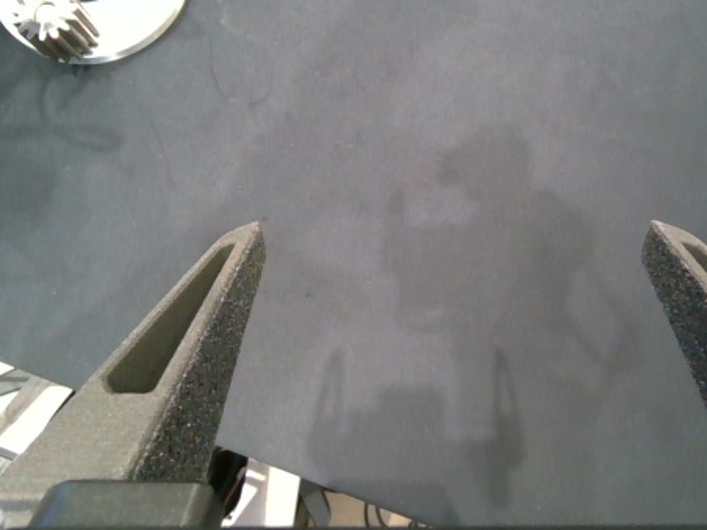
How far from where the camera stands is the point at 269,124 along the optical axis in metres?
0.359

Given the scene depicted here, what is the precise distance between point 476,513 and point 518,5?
0.350 metres

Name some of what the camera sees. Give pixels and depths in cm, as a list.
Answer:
- disc [135,17]: 37.7 cm

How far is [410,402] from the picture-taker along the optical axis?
0.314m

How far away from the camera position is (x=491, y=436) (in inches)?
12.00

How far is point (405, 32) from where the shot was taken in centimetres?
36.5

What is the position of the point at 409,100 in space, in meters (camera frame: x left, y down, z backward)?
(-0.040, -0.115, -0.354)

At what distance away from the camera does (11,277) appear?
354 mm

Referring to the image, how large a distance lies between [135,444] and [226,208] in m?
0.288

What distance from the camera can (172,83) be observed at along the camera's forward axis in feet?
1.222

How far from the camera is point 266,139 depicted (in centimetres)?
35.7

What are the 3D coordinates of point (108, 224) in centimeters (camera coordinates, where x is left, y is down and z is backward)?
(16.1, -2.7, -35.5)

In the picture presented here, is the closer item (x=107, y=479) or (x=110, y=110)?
(x=107, y=479)

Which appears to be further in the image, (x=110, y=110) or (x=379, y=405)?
(x=110, y=110)

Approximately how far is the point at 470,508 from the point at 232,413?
15.5cm

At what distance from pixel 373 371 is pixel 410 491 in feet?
0.246

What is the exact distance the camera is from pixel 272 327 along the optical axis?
331 mm

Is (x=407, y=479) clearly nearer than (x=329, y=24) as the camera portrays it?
Yes
